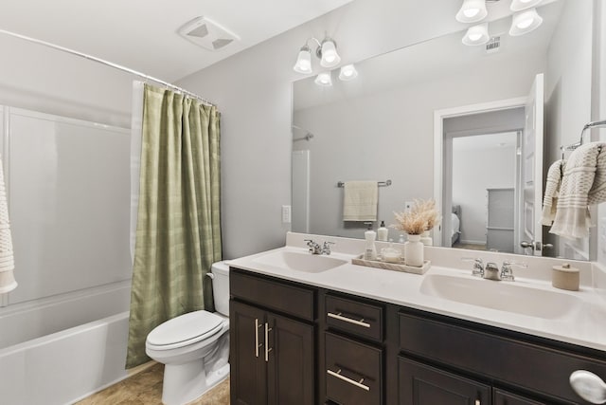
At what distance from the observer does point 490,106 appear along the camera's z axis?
1.33m

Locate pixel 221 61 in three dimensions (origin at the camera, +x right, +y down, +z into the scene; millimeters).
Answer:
(-715, -1231, 2389)

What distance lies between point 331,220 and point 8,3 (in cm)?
241

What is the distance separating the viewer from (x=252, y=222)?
2205mm

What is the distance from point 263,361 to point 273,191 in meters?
1.14

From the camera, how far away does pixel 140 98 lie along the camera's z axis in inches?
73.1

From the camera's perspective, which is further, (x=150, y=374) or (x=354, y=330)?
(x=150, y=374)

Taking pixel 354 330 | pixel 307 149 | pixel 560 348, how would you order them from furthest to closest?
pixel 307 149, pixel 354 330, pixel 560 348

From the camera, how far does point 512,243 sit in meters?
1.30

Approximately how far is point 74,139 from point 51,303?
4.12ft

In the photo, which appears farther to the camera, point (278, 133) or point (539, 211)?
point (278, 133)

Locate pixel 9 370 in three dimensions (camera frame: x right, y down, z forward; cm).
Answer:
(-156, 89, 146)

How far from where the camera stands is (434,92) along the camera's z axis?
58.5 inches

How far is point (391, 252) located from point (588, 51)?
1112mm

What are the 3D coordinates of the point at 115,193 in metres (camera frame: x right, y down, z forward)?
(-1.65, -0.08, 2.41)

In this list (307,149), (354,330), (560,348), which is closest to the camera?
(560,348)

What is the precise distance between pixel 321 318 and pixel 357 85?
138 cm

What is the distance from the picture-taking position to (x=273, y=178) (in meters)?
2.08

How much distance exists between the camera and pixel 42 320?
2.01 meters

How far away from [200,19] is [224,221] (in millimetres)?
1497

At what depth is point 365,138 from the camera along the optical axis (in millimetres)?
1694

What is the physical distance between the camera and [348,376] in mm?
1072

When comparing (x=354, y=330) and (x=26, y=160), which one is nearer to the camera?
(x=354, y=330)
